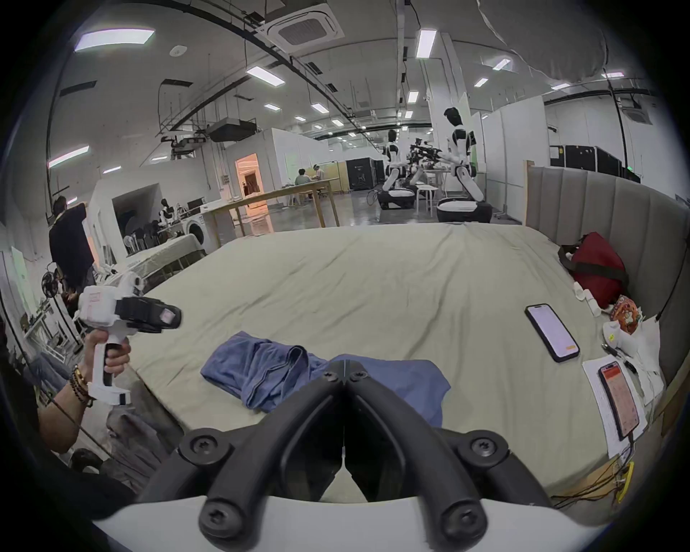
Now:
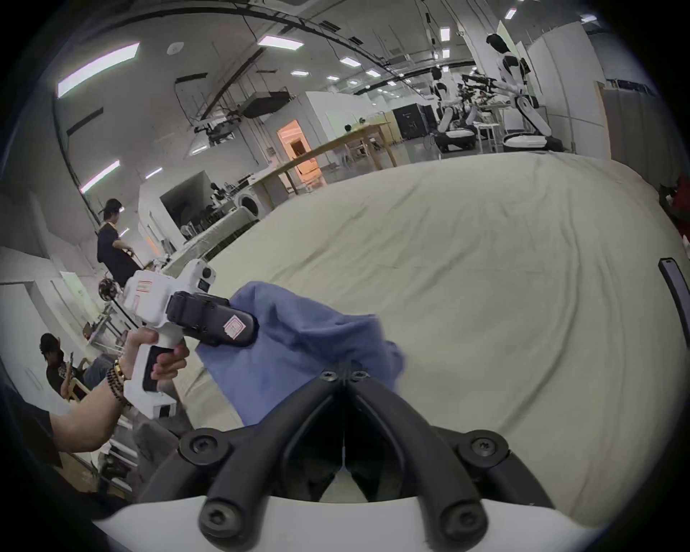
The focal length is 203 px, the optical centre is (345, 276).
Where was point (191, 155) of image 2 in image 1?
[150, 162]
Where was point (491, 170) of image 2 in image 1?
[404, 241]
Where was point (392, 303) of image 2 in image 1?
[311, 334]
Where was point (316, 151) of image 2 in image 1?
[268, 195]
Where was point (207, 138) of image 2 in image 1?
[170, 150]
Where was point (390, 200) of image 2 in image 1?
[321, 260]
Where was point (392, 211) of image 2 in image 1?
[320, 271]
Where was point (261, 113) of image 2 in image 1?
[226, 139]
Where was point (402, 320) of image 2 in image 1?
[316, 343]
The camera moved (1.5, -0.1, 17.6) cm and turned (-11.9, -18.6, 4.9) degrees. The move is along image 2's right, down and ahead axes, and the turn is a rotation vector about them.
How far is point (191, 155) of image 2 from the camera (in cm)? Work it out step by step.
In image 1: (150, 162)
Lens distortion: too large to triangulate
Depth by eye ≈ 496.0 cm
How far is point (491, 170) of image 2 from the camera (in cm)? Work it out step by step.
In image 1: (404, 241)
Lens distortion: too large to triangulate
Depth by eye ≈ 46.3 cm
